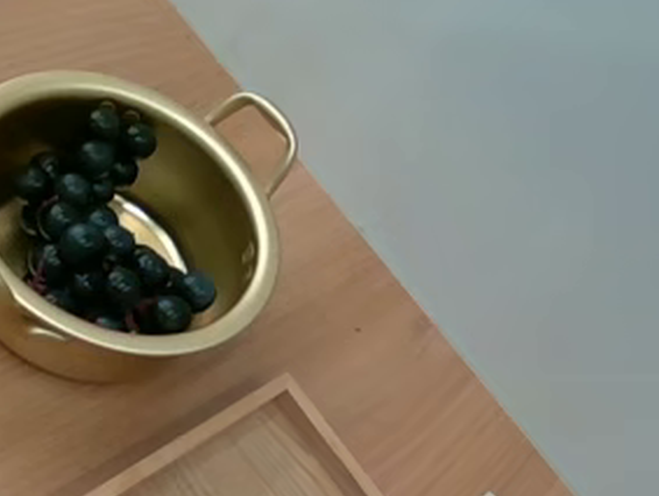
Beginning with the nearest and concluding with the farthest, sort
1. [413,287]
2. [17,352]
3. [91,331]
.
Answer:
[91,331] < [17,352] < [413,287]

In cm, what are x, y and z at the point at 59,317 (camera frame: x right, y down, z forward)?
(-11.3, 2.9, 37.0)

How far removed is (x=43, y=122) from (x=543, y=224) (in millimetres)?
282

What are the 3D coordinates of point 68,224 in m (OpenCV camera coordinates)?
(-0.124, -0.011, 0.425)

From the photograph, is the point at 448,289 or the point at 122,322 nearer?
the point at 122,322

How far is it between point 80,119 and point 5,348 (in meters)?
0.12

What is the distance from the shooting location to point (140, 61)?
604 mm

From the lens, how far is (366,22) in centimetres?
56.2

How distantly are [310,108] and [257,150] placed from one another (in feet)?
0.15

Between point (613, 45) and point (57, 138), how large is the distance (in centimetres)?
28.7

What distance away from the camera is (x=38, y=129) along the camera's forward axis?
457 mm

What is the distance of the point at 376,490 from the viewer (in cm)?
46.5

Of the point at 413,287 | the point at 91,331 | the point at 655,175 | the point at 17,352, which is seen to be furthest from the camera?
the point at 413,287

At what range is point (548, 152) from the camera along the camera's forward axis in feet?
1.69

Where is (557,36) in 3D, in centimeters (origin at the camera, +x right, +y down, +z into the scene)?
(11.8, -10.9, 49.2)

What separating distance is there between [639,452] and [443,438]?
0.11m

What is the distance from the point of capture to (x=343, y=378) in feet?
1.75

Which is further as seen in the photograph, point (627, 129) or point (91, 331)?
point (627, 129)

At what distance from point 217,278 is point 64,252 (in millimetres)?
92

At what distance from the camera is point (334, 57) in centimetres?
58.4

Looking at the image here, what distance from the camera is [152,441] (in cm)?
44.1

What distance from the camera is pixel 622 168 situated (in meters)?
0.49

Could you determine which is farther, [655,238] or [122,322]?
[655,238]
